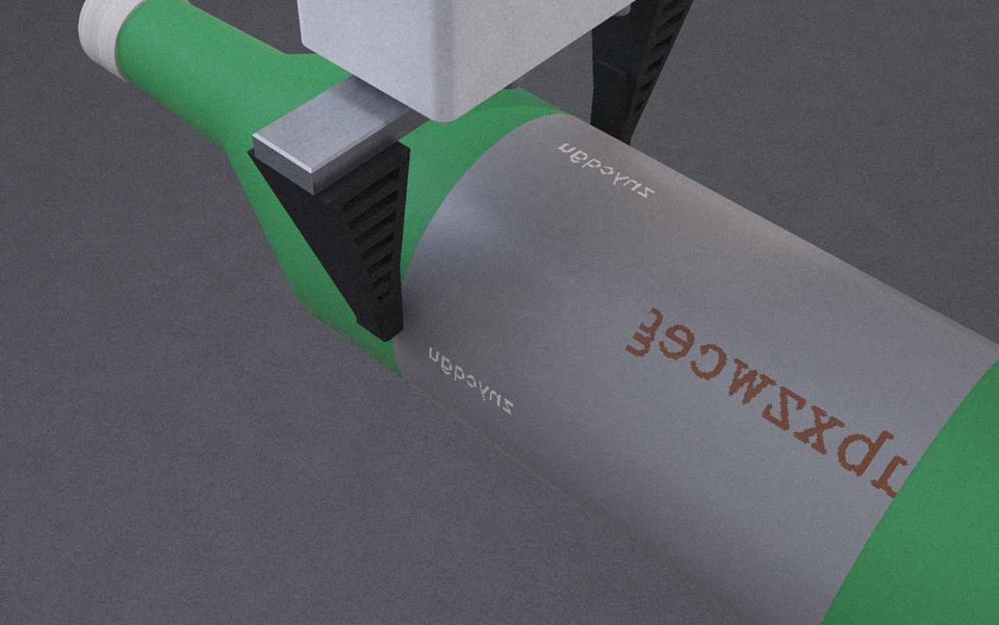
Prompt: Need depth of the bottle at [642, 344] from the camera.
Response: 23.6 centimetres.

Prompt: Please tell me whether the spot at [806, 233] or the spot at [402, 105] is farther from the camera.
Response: The spot at [806, 233].

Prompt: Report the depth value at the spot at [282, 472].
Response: 164.2 centimetres.

